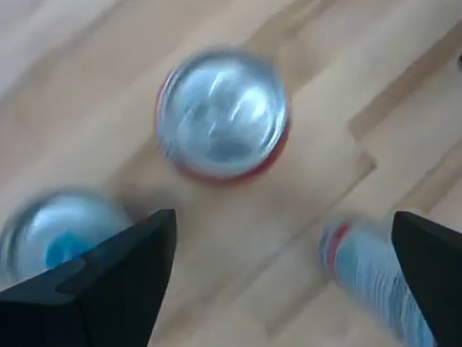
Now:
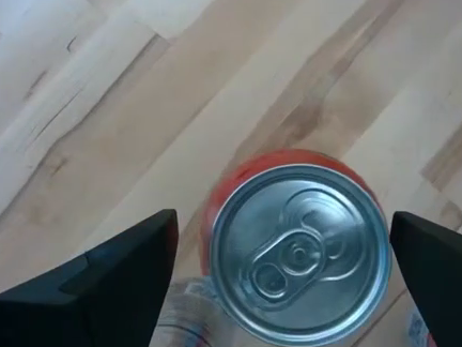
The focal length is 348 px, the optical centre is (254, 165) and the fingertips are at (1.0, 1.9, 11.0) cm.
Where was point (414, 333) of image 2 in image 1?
[320, 248]
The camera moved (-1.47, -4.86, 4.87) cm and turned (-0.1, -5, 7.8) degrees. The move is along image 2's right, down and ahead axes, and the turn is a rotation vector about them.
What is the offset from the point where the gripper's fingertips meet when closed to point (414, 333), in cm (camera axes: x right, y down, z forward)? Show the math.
In image 1: (320, 248)
Lens distortion: small
Corrected for the turn = (320, 248) rotated by (0.1, 5, -7.8) degrees = (363, 237)
Disparity in y = 237 - 333 = -96 px
Pixels from centre = 237 - 165 = 72 px
Depth = (focal length * move down - pixels from centre * move ahead) / disparity = (348 * (-4.86) - 72 * 4.87) / (-96) = (-1691.28 - 350.64) / (-96) = -2041.92 / (-96) = 21.3 cm
Right of the camera ≈ 9.9 cm
Down from the camera ≈ 10.4 cm
Offset = (right, down, depth) - fingertips = (9.9, 10.4, 21.3) - (1.0, 1.9, 11.0) = (8.9, 8.5, 10.3) cm
Between the fingers? no
